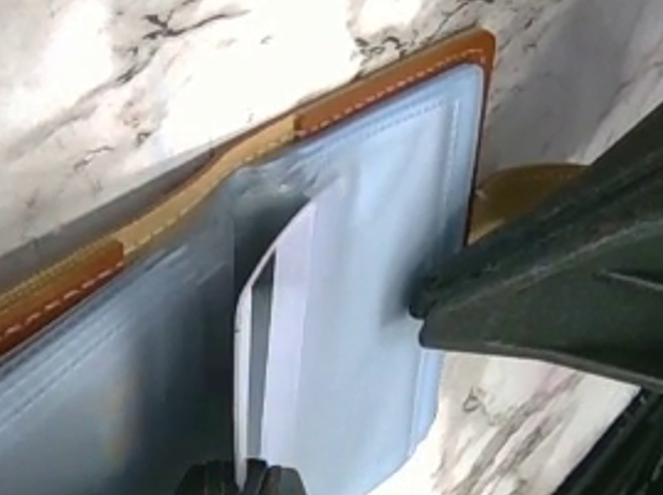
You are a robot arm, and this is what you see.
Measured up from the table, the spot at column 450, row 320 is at 0.019 metres.
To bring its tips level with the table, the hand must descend 0.023 metres.
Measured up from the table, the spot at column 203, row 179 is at 0.000 metres.
